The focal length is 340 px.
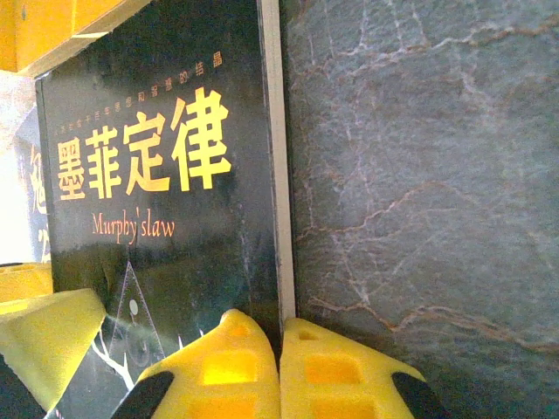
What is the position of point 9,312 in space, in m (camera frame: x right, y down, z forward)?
(-0.093, 0.036, 0.115)

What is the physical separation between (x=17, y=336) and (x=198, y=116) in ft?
0.302

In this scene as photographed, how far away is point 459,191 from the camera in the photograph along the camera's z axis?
0.213 feet

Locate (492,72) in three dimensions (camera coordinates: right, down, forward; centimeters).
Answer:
(3.7, -2.4, 6.0)

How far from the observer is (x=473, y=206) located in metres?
0.063

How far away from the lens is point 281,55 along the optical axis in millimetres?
92

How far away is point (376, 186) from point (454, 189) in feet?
0.054

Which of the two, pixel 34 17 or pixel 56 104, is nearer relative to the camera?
pixel 56 104

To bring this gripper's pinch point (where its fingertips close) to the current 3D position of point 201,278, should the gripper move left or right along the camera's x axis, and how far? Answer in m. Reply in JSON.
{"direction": "left", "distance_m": 0.024}

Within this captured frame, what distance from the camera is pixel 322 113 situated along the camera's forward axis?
85 mm

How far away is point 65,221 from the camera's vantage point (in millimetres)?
146

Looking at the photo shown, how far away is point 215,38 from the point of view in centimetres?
8.8

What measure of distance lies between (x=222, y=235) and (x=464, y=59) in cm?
6.7

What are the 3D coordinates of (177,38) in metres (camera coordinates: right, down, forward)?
(-0.030, -0.047, 0.096)

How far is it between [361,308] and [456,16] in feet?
0.210

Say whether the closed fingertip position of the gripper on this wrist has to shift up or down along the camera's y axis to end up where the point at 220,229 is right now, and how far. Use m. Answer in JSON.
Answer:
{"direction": "up", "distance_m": 0.029}

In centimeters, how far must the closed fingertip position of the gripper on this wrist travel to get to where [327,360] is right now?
2.4

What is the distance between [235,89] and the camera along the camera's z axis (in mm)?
85

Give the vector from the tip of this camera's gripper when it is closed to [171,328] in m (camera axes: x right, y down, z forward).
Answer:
(-0.036, 0.004, 0.015)

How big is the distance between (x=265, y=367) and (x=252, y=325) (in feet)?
0.067

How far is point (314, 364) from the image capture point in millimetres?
70

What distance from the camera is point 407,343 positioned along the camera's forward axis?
7.4cm

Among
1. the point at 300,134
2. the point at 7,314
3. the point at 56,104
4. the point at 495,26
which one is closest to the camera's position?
the point at 495,26

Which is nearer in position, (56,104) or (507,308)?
(507,308)

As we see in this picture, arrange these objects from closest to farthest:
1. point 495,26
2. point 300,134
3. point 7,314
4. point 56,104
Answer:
point 495,26 → point 300,134 → point 7,314 → point 56,104

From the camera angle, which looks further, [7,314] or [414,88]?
[7,314]
